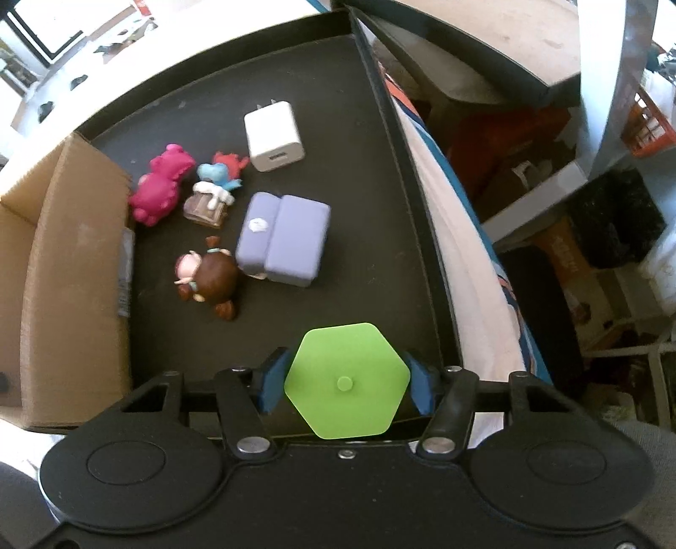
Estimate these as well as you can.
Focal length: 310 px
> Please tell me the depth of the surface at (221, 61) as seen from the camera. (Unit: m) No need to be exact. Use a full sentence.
The surface at (221, 61) appears at a camera distance of 0.25 meters.
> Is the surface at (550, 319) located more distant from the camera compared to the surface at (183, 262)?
Yes.
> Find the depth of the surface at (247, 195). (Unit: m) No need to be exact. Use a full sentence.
In camera coordinates, the surface at (247, 195) has a depth of 0.22 meters.
